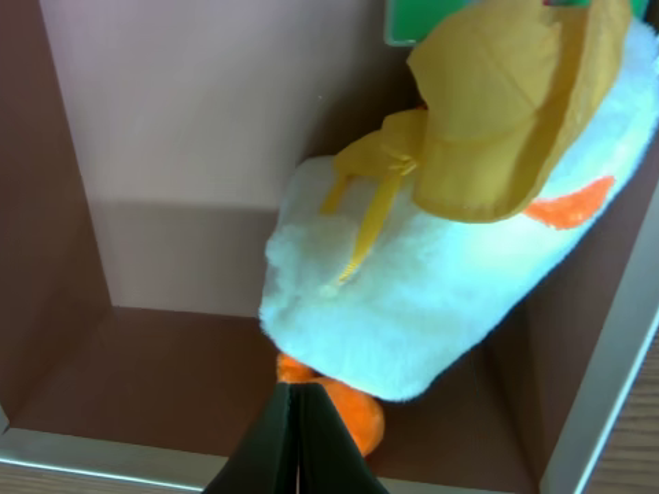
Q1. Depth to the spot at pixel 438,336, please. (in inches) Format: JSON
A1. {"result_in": 5.3}

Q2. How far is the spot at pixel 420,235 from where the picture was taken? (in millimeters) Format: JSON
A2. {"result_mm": 119}

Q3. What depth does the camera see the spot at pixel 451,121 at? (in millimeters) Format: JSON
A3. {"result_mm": 96}

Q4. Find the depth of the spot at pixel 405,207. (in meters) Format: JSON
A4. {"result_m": 0.120}

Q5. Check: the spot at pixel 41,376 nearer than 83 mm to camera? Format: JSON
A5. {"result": false}

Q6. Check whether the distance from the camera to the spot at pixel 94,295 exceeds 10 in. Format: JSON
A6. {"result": false}

